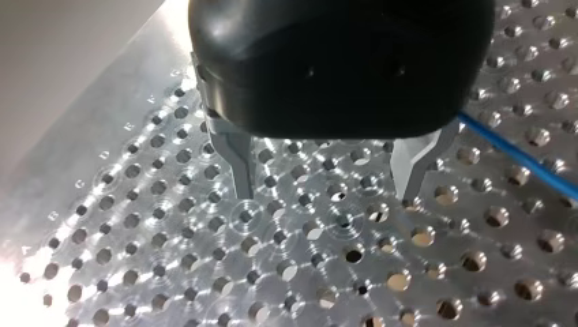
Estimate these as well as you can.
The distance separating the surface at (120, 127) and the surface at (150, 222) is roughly 66 mm.
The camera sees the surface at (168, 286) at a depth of 185 mm.
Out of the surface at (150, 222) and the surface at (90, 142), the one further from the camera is the surface at (90, 142).
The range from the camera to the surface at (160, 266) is 191 mm.
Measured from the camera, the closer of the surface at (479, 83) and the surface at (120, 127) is the surface at (479, 83).
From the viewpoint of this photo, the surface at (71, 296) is 195 mm away.
